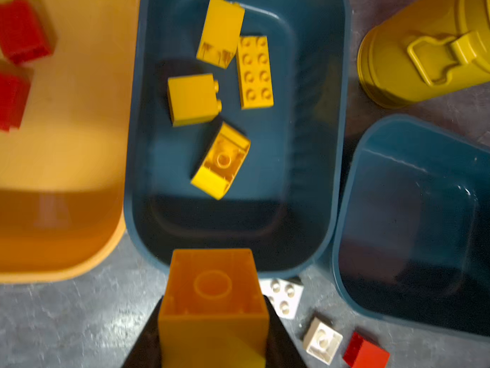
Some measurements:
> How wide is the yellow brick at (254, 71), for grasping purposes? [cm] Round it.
Just about 3 cm.
